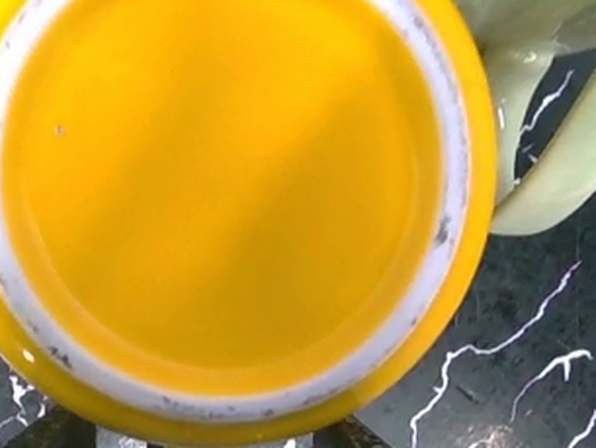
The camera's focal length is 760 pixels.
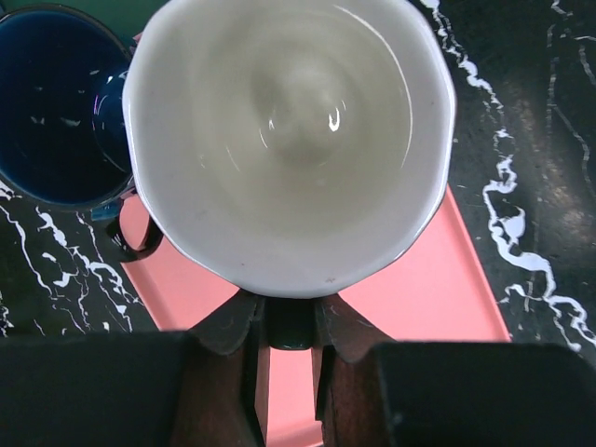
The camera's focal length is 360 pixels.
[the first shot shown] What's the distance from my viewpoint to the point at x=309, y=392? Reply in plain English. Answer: Roughly 10.5 centimeters.
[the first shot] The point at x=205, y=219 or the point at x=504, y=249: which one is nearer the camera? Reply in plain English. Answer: Going with the point at x=205, y=219.
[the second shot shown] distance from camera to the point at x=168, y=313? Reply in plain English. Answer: It's 26.9 centimeters away.
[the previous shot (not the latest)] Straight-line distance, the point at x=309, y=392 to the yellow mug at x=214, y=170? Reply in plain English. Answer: Looks like 3.3 centimeters.
